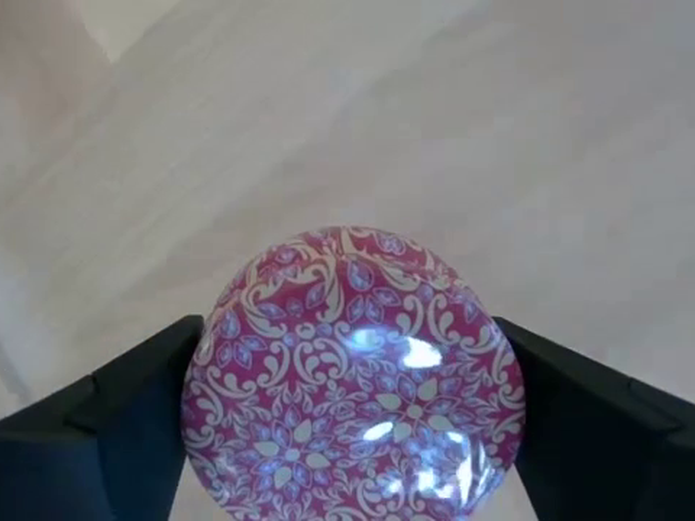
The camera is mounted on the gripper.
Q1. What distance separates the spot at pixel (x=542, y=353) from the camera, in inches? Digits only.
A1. 3.4

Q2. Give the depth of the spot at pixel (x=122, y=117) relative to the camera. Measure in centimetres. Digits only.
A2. 17.5

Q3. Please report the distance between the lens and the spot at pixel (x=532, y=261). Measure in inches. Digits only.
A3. 6.0

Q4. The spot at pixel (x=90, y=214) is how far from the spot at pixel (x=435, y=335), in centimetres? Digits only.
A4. 15.3

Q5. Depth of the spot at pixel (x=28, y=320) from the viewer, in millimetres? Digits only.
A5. 178

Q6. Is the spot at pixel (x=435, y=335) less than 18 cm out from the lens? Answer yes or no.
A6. Yes

